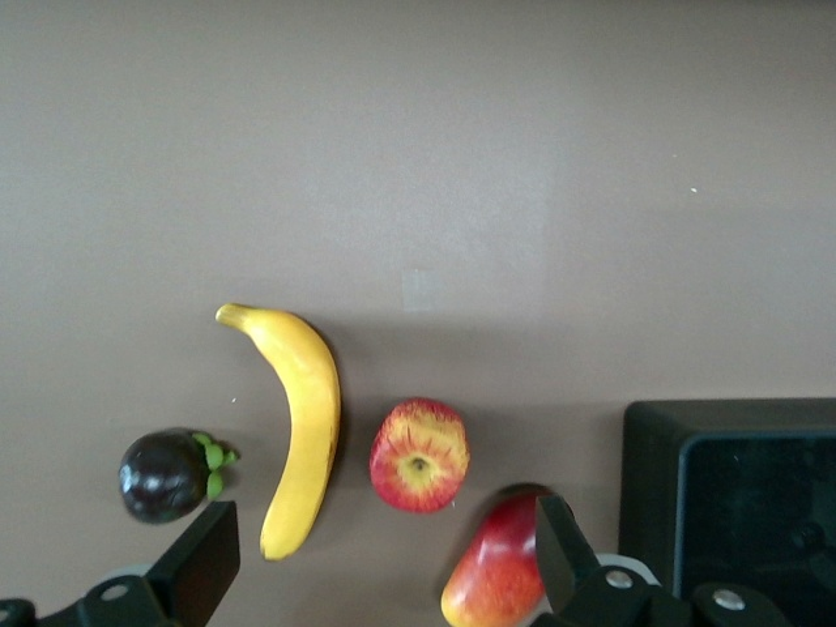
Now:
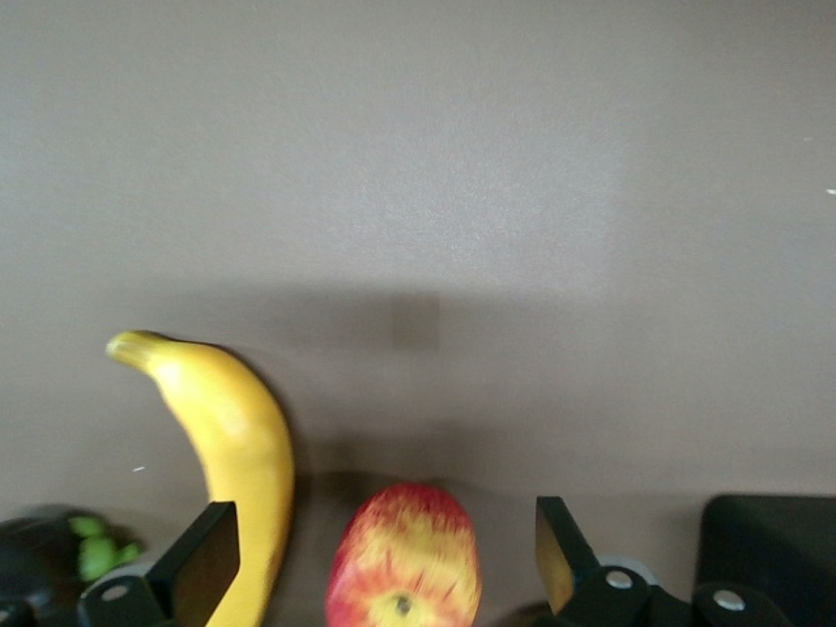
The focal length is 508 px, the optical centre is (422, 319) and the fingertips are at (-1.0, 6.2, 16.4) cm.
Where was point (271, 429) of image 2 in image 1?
[326, 362]
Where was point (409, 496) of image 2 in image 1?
[420, 403]
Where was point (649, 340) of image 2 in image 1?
[578, 296]
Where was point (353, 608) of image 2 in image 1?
[388, 466]
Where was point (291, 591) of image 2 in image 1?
[342, 482]
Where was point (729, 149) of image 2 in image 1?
[623, 164]
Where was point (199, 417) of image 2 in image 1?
[279, 355]
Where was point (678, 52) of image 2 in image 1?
[585, 102]
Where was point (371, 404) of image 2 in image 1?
[393, 348]
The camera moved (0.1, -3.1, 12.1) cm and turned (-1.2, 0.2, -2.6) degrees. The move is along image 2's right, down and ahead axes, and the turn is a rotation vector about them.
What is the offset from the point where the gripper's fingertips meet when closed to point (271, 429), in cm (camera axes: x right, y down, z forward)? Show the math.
Same point in image 1: (326, 362)
Lens distortion: small
With the camera's turn undone = (326, 362) rotated by (1.2, -0.2, 2.6) degrees = (323, 347)
Disparity in y = 347 - 429 = -82 px
Pixels from centre = 347 - 319 = 28 px
Depth = (focal length * move down - pixels from centre * move ahead) / disparity = (508 * (-3.1) - 28 * 12.1) / (-82) = (-1574.8 - 338.8) / (-82) = -1913.6 / (-82) = 23.3 cm
Right of the camera = (x - centre x) * depth / focal length = (271 - 422) * 23.3 / 508 = -6.9 cm
Down from the camera = (y - centre y) * depth / focal length = (429 - 319) * 23.3 / 508 = 5.0 cm
Offset = (right, down, depth) - fingertips = (-6.9, 5.0, 23.3) - (-1.0, 6.2, 16.4) = (-5.9, -1.2, 6.9) cm
If I closed now, would that point be between the fingertips? no
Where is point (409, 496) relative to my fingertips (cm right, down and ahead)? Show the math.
Same point in image 1: (420, 403)
Lens distortion: small
With the camera's turn undone = (420, 403) rotated by (1.2, -0.2, 2.6) degrees = (415, 392)
Disparity in y = 392 - 496 = -104 px
Pixels from centre = 392 - 319 = 73 px
Depth = (focal length * move down - pixels from centre * move ahead) / disparity = (508 * (-3.1) - 73 * 12.1) / (-104) = (-1574.8 - 883.3) / (-104) = -2458.1 / (-104) = 23.6 cm
Right of the camera = (x - centre x) * depth / focal length = (409 - 422) * 23.6 / 508 = -0.6 cm
Down from the camera = (y - centre y) * depth / focal length = (496 - 319) * 23.6 / 508 = 8.2 cm
Offset = (right, down, depth) - fingertips = (-0.6, 8.2, 23.6) - (-1.0, 6.2, 16.4) = (0.4, 2.0, 7.2) cm
If I closed now, would that point be between the fingertips? no
